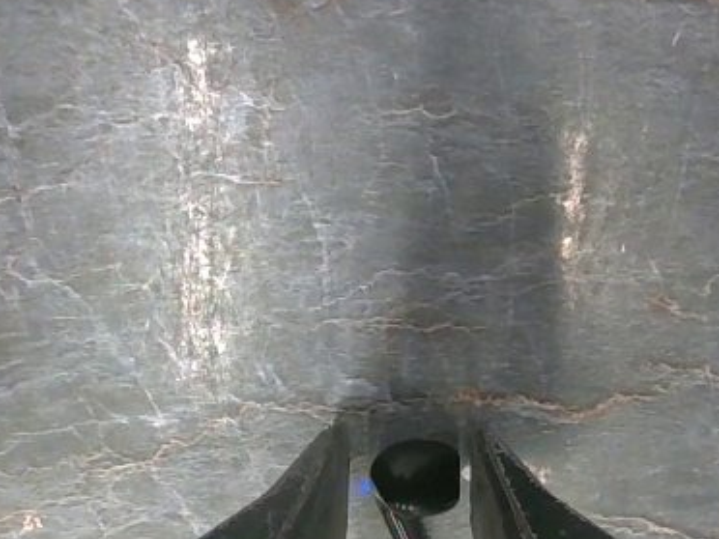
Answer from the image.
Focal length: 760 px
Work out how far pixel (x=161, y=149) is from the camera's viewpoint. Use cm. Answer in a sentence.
Its depth is about 13.9 cm.
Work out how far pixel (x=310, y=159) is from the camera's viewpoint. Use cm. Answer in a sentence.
Its depth is about 13.7 cm.
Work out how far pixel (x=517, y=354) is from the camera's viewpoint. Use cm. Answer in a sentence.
Its depth is about 14.1 cm.
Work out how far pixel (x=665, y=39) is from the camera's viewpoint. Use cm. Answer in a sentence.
Its depth is about 12.4 cm.
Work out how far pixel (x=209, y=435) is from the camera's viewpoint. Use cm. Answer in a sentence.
Its depth is about 15.4 cm.
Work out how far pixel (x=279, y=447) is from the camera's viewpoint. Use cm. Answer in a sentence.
Its depth is about 15.3 cm.
